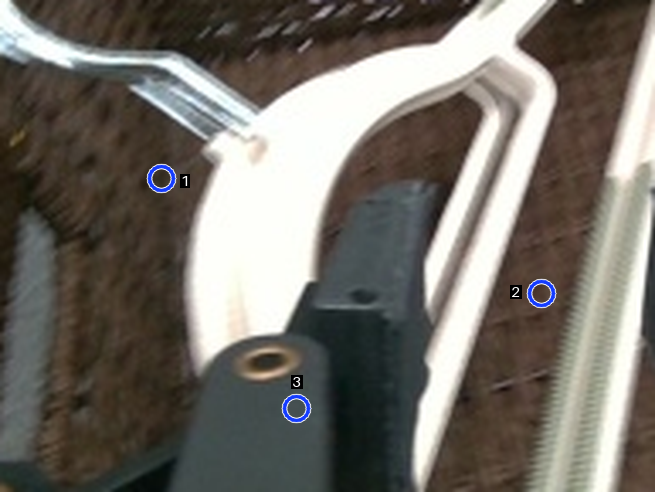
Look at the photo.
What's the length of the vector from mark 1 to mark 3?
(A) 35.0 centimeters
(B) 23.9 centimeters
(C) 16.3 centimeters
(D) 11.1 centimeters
B
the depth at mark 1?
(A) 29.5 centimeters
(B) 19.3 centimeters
A
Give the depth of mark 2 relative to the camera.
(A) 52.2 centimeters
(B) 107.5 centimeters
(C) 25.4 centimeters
C
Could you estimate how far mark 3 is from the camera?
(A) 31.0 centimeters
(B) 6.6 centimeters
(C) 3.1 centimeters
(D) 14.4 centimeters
B
